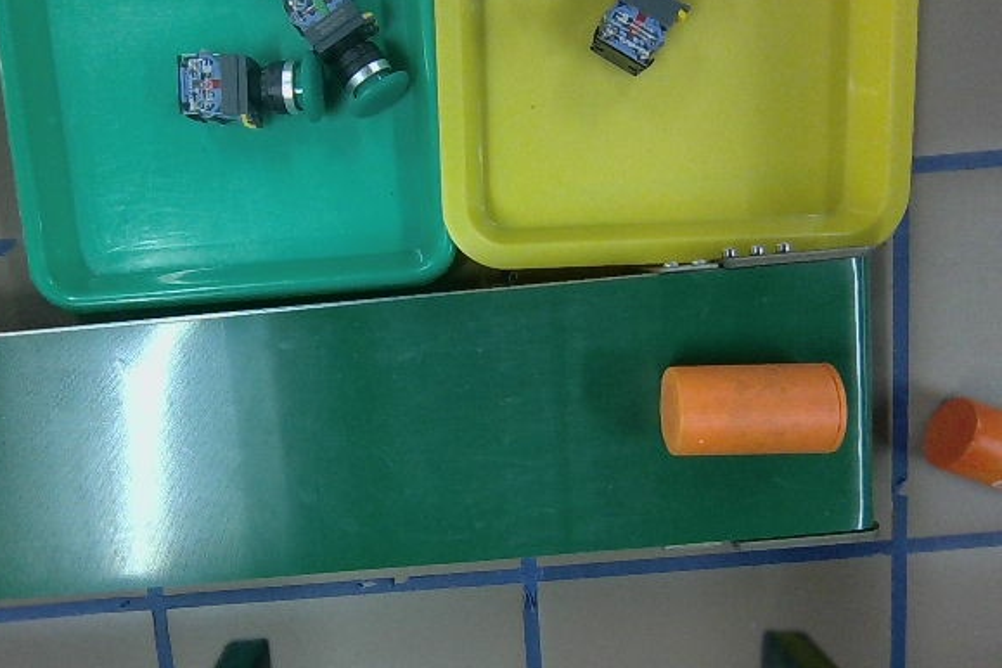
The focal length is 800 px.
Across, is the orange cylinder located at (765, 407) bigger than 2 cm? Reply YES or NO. YES
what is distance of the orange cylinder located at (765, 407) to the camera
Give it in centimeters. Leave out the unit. 39.9
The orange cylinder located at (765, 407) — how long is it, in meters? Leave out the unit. 0.089
